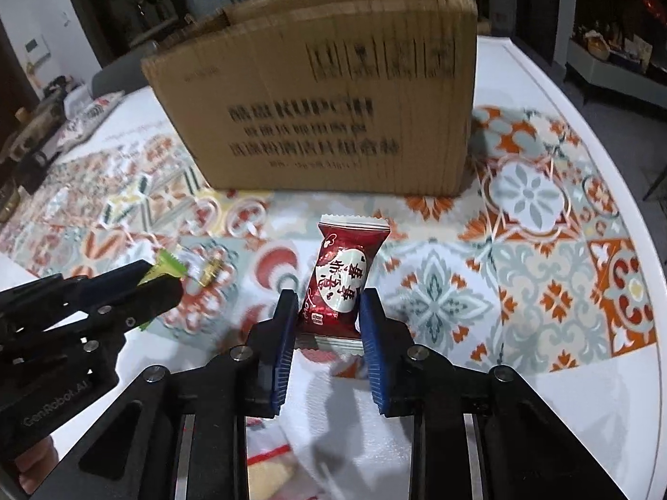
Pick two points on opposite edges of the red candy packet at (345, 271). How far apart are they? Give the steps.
Real size ≈ 5.3 cm
Opposite edges: (331, 336), (357, 216)
Apparent size = sqrt((357 - 331)^2 + (336 - 216)^2) = 123 px
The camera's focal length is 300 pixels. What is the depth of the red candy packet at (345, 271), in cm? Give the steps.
Depth = focal length * real size / apparent size = 300 * 5.3 / 123 = 12.9 cm
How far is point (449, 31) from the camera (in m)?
0.12
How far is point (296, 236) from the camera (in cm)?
22.9
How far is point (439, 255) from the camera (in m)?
0.20
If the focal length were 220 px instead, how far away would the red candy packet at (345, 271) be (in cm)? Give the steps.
Depth = focal length * real size / apparent size = 220 * 5.3 / 123 = 9.5 cm
